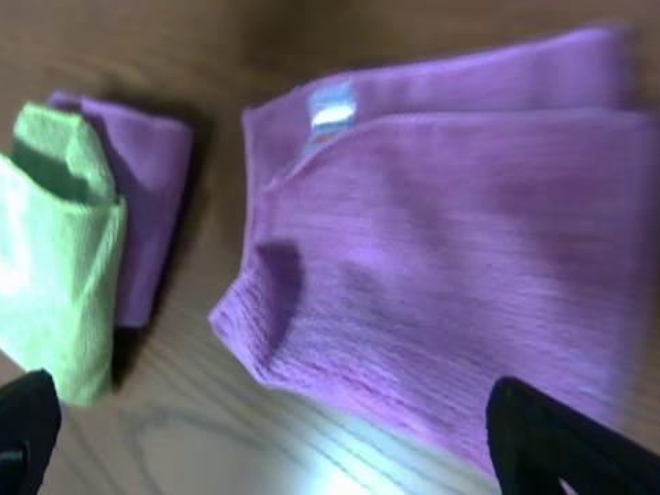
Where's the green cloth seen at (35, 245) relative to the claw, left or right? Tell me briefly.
Left, no doubt.

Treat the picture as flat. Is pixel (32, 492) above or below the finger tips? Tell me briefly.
Pixel (32, 492) appears below the finger tips in the picture.

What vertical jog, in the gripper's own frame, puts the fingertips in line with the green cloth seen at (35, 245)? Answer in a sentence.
It's 0.033 meters down.

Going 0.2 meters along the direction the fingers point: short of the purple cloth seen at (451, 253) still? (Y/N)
N

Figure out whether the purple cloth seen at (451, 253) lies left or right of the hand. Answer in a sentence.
I'm going with right.

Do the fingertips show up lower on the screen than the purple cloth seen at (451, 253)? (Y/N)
Y.

